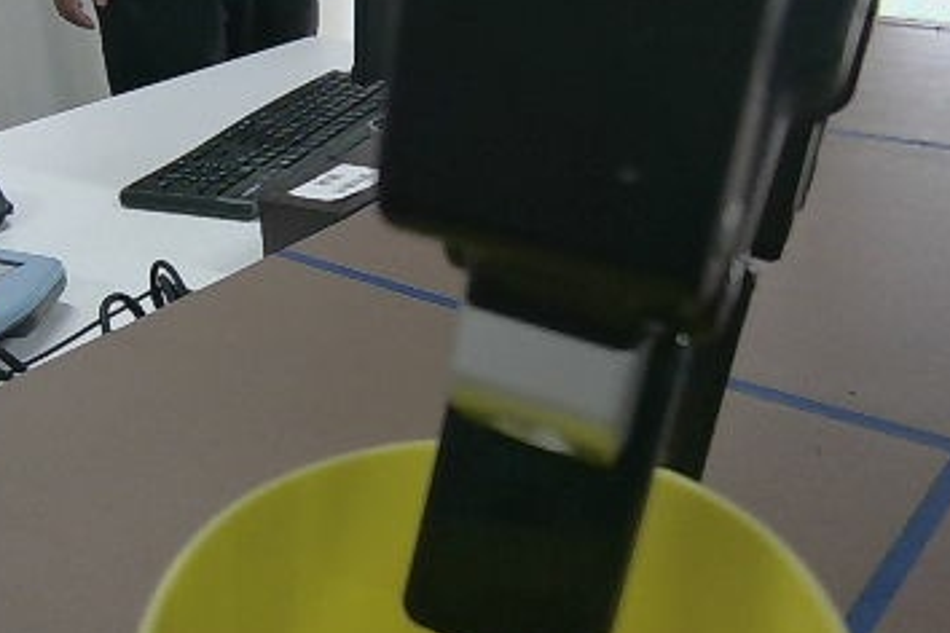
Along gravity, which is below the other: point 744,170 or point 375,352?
Point 375,352 is lower.
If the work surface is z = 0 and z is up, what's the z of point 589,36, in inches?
Its height is 10.4 inches.
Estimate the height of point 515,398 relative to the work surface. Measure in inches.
It's 8.8 inches up.
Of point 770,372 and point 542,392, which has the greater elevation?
Point 542,392 is higher.
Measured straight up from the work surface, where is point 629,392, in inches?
Its height is 8.9 inches.
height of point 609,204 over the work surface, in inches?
It's 9.9 inches up.
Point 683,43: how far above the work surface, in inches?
Its height is 10.4 inches.
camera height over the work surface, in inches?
The camera is at 11.5 inches.
